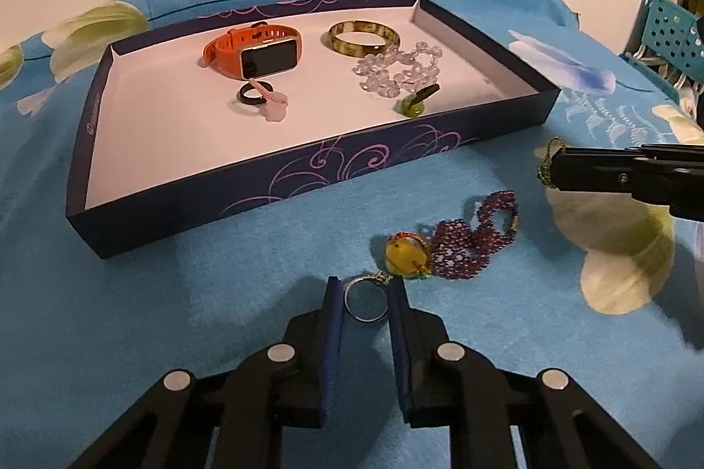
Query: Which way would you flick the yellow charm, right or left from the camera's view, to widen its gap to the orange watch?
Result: right
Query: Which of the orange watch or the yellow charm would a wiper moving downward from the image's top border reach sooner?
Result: the orange watch
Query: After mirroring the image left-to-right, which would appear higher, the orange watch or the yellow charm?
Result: the orange watch
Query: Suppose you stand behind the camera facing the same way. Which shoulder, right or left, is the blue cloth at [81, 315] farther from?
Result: right
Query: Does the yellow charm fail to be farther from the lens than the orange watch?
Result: yes
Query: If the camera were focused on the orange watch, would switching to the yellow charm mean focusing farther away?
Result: no
